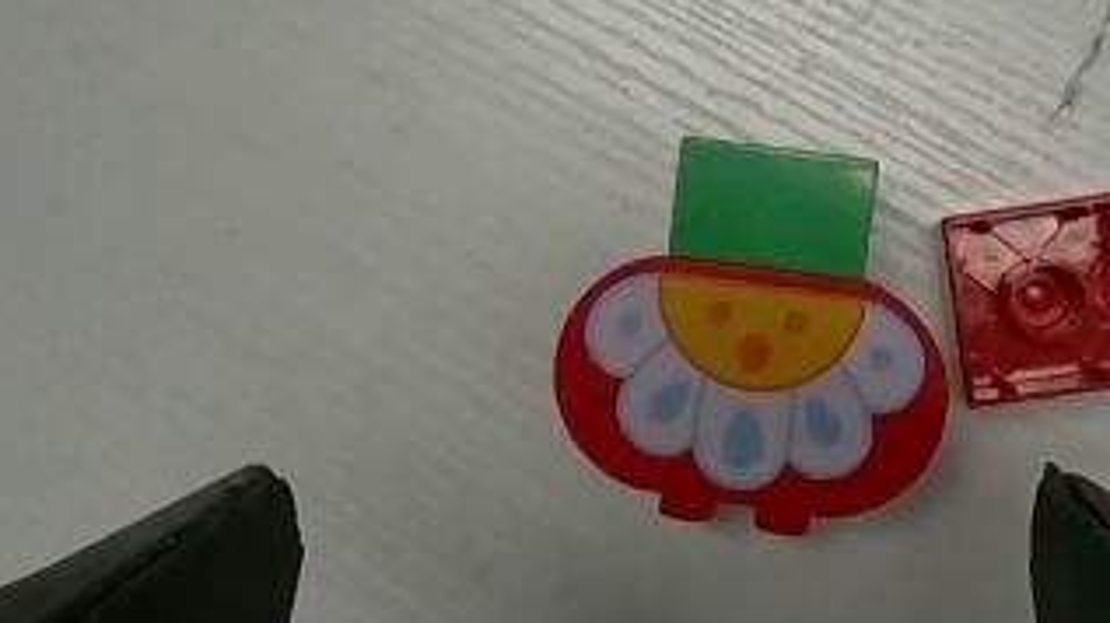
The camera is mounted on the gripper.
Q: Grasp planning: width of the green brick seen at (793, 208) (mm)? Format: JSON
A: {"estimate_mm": 18}
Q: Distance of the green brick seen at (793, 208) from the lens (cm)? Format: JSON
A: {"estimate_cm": 21.7}
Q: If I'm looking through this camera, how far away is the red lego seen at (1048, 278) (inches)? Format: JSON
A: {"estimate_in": 8.8}
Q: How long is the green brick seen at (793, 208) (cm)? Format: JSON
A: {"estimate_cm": 3.0}
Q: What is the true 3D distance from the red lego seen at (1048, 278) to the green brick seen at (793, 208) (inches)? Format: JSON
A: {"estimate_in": 1.7}
